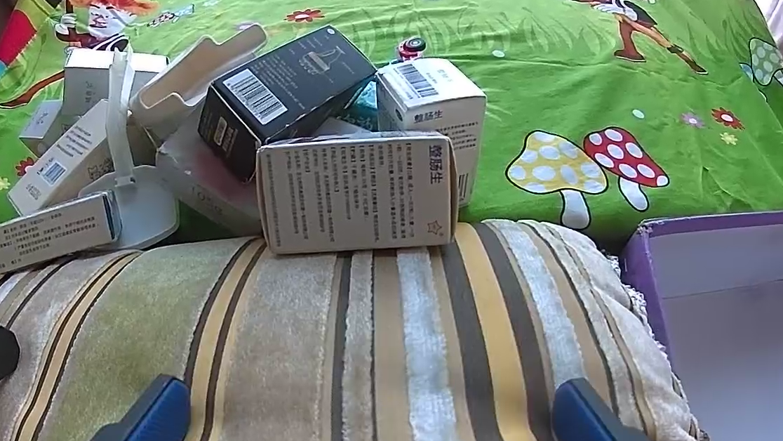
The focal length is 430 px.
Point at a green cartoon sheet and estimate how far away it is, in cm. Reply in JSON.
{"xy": [628, 65], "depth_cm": 30.4}
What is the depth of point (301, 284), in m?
0.137
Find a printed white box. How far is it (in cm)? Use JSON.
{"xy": [425, 93], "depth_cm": 18.0}
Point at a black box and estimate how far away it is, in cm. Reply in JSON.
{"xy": [280, 97], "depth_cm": 17.8}
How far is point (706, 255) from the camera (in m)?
0.238
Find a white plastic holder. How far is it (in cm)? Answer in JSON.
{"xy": [148, 211], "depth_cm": 21.6}
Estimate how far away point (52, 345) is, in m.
0.125
